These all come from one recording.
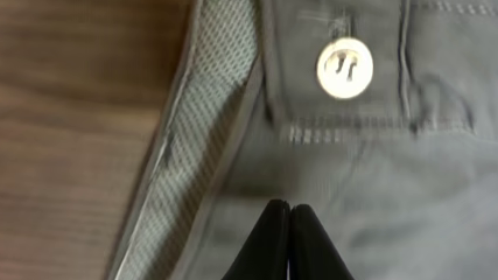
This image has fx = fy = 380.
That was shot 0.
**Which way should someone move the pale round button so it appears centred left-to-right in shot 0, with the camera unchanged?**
left

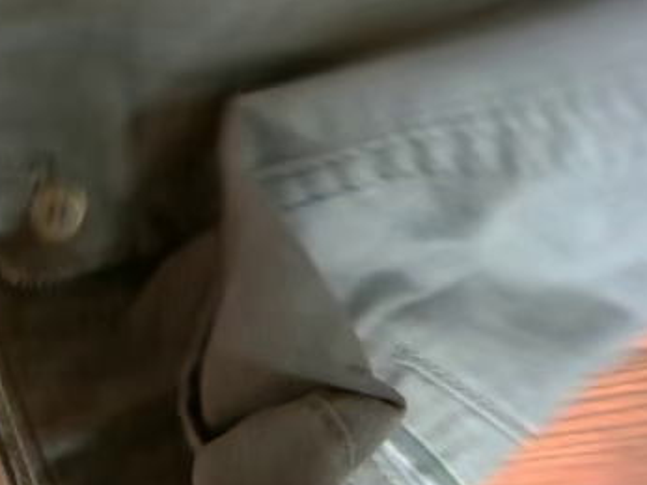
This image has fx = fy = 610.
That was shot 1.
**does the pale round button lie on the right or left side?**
left

